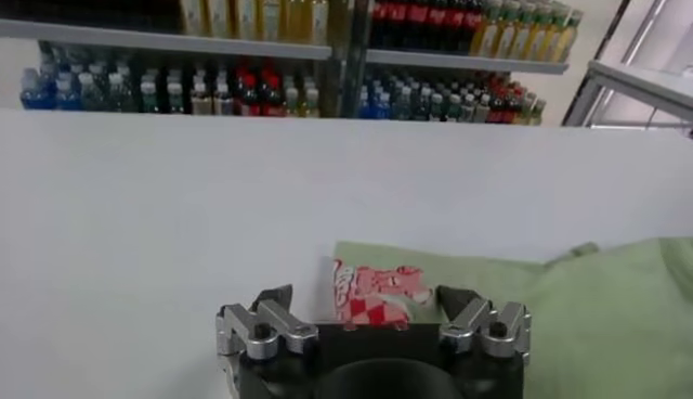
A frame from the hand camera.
Of the two, pixel (191,202) and pixel (341,320), the one nearest the camera is pixel (341,320).
Of the two, the red-and-white graphic at (374,294) and pixel (15,130), the one nearest the camera is the red-and-white graphic at (374,294).
Of the two, pixel (649,30) and pixel (90,159), the one nearest the camera is pixel (90,159).
The distance from the camera to pixel (239,75) is 1.149 m.
The picture puts pixel (344,102) at a depth of 1.171 m.
The vector from the red-and-white graphic at (374,294) to pixel (15,130) has a length of 0.421 m.
